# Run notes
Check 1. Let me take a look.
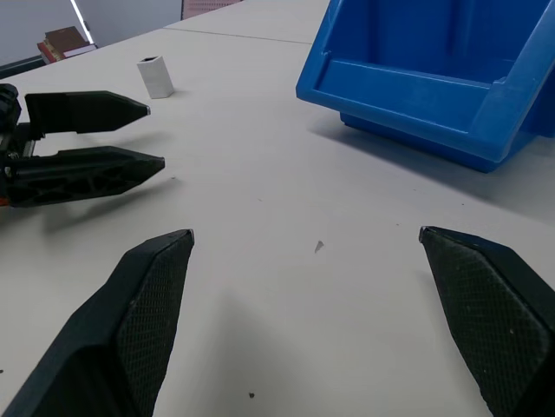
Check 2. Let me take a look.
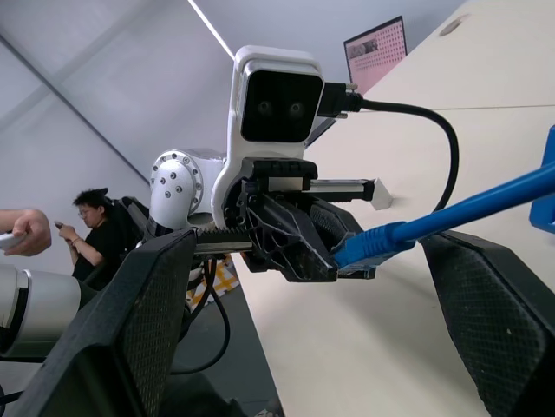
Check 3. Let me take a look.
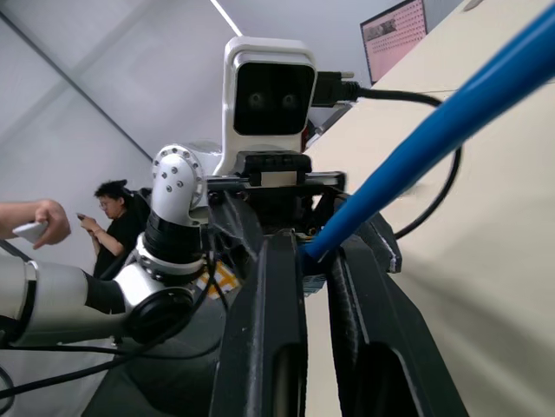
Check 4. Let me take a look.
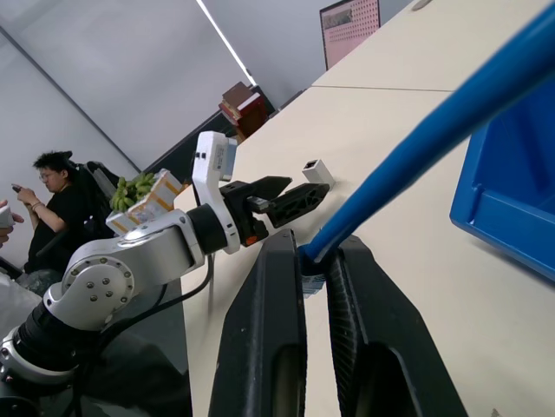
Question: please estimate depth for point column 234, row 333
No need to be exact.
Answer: 6 centimetres

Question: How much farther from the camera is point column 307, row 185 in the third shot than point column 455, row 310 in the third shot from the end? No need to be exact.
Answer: 9 centimetres

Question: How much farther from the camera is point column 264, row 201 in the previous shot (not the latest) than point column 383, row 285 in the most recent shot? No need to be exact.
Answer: 10 centimetres

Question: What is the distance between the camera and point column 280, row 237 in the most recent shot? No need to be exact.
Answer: 9 centimetres

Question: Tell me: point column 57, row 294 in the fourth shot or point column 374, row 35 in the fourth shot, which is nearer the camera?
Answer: Point column 57, row 294 in the fourth shot

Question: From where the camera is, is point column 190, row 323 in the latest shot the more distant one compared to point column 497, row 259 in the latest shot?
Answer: Yep

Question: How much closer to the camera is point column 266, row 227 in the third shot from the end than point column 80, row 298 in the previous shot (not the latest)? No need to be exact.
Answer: 15 centimetres

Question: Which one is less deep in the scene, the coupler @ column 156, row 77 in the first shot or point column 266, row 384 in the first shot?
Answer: Point column 266, row 384 in the first shot

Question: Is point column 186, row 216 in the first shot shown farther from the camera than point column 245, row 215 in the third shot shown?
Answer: Yep

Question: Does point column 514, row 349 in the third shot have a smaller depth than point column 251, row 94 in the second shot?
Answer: Nope

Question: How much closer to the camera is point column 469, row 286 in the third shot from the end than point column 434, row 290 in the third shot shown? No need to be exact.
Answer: 18 centimetres

